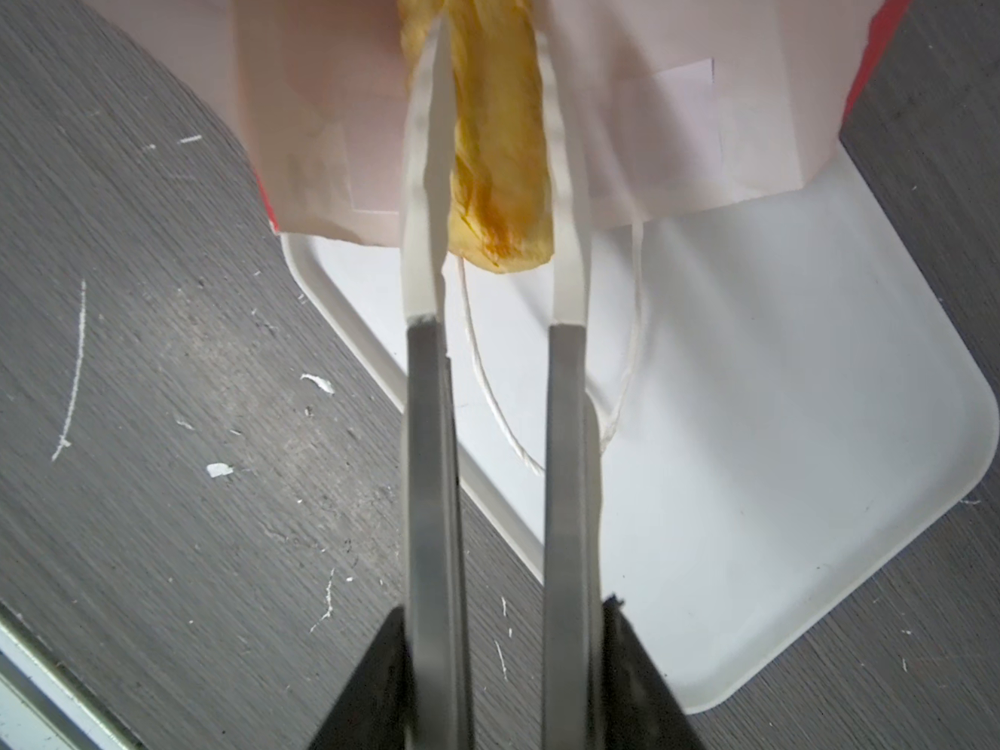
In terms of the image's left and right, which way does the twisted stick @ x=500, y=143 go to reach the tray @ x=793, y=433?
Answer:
right
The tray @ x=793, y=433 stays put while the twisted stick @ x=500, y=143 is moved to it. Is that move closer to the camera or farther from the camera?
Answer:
farther
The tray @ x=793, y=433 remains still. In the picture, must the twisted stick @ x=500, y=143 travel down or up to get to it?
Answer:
down
